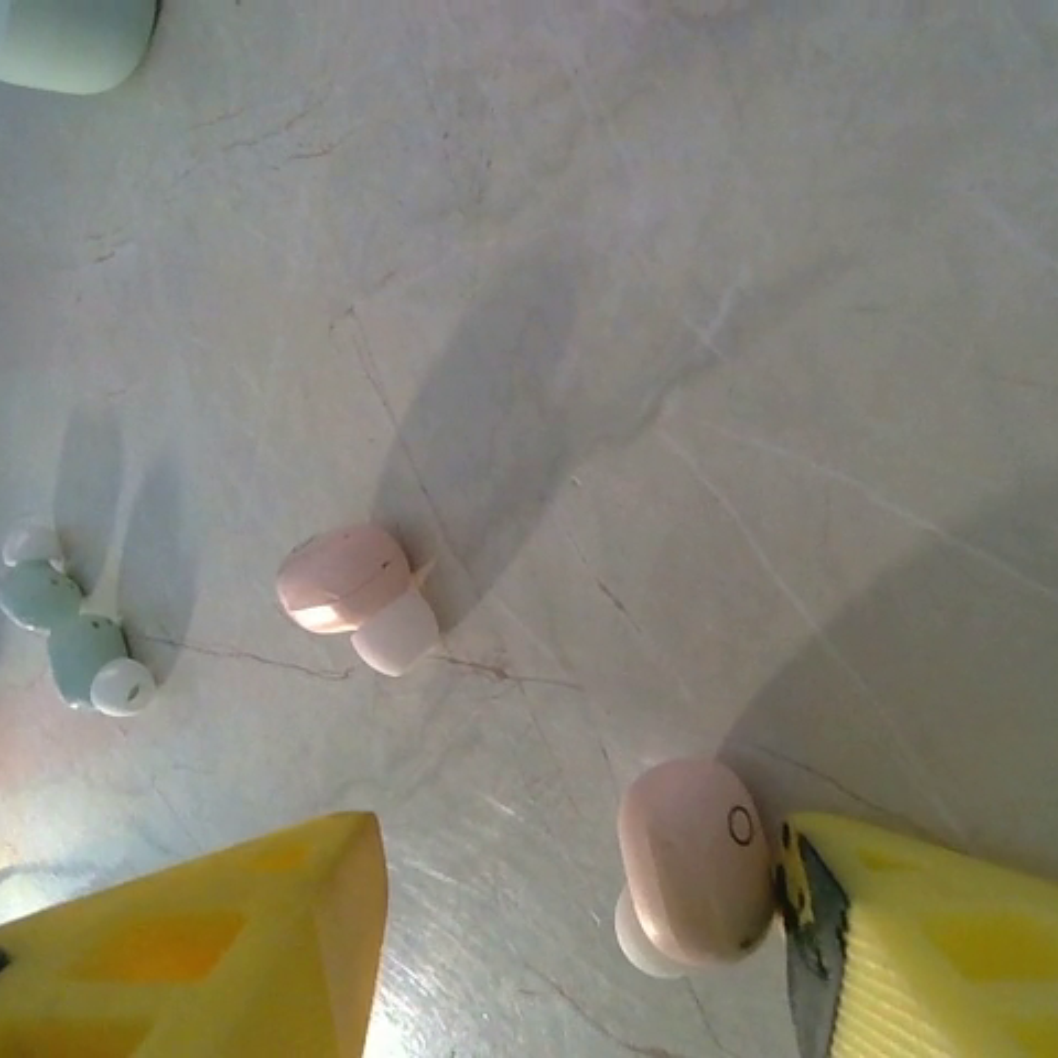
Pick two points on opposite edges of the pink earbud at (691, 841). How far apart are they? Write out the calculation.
Physical span: about 2.2 cm
Opposite edges: (687, 760), (698, 969)
Span in pixels = sqrt((698 - 687)^2 + (969 - 760)^2) = 209 px
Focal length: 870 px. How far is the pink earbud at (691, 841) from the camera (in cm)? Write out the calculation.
Depth = focal length * physical span / span in pixels = 870 * 2.2 / 209 = 9.2 cm
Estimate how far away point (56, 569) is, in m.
0.208
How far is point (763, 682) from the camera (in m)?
0.095
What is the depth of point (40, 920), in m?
0.068
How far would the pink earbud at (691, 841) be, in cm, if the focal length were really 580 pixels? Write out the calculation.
Depth = focal length * physical span / span in pixels = 580 * 2.2 / 209 = 6.1 cm
